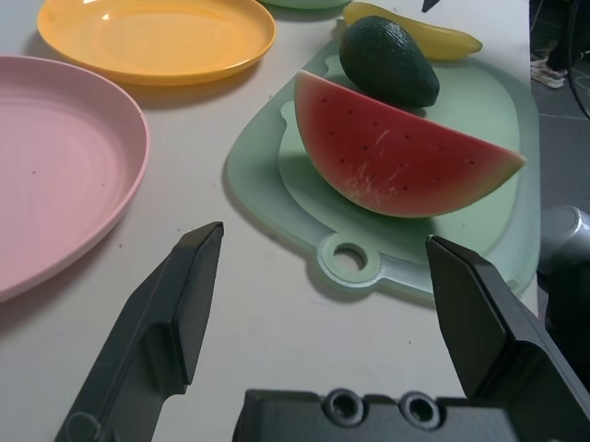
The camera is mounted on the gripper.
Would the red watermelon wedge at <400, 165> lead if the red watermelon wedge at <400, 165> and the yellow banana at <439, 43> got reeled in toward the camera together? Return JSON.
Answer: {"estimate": "yes"}
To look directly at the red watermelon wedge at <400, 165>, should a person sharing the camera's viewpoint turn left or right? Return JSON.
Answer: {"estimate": "right"}
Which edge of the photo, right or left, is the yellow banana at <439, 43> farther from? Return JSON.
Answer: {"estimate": "left"}
